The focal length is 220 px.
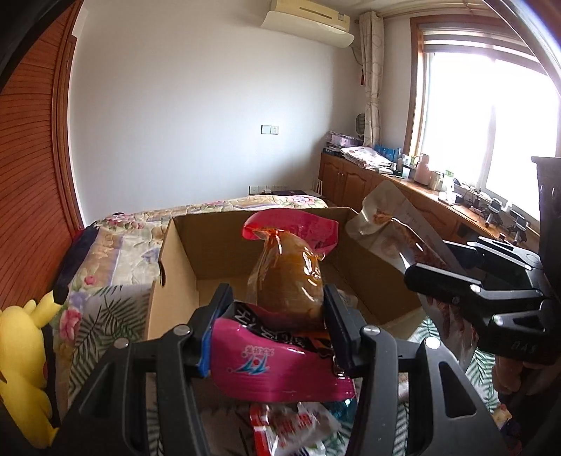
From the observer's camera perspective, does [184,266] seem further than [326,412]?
Yes

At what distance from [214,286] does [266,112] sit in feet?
6.009

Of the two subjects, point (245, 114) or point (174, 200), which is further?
point (174, 200)

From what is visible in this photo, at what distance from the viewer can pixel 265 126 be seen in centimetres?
181.6

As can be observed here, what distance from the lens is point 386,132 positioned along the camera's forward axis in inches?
67.23

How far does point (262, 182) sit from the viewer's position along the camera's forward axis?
2.097 metres

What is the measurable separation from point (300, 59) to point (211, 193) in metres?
1.580

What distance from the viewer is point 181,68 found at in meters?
1.258

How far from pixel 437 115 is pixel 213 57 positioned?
199.0 cm

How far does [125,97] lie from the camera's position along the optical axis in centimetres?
117.6

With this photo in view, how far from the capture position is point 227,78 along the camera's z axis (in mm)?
1456

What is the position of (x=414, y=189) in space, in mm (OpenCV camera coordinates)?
(901, -288, 1210)

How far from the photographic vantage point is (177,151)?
1630 mm

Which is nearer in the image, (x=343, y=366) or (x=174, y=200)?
(x=343, y=366)

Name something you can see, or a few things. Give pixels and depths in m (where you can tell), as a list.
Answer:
- yellow plush toy (20,364)
- open cardboard box (181,259): 0.290 m

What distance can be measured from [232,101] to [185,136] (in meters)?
0.505

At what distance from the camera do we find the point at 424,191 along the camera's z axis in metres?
1.214

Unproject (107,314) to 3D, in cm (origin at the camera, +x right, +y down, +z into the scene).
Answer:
(-27.9, 13.3, 24.8)
